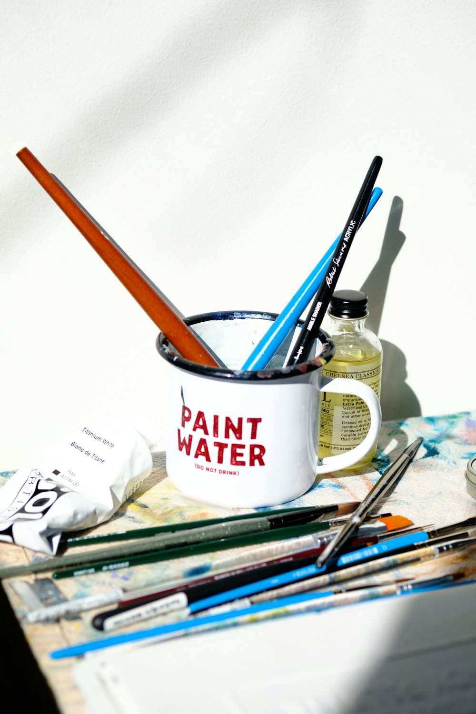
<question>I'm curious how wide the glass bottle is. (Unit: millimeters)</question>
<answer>Measured across, the glass bottle comes to 32 mm.</answer>
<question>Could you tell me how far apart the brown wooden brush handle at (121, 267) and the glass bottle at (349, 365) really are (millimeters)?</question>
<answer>A straight line from the brown wooden brush handle at (121, 267) to the glass bottle at (349, 365) would be 133 mm long.</answer>
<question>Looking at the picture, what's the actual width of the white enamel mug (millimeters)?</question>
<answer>The real width of the white enamel mug is roughly 101 mm.</answer>
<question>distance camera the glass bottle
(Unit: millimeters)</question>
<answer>Along the camera's viewing axis, the glass bottle is 549 mm out.</answer>
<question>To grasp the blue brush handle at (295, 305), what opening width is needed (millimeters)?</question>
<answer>The blue brush handle at (295, 305) is approximately 8 mm in width.</answer>
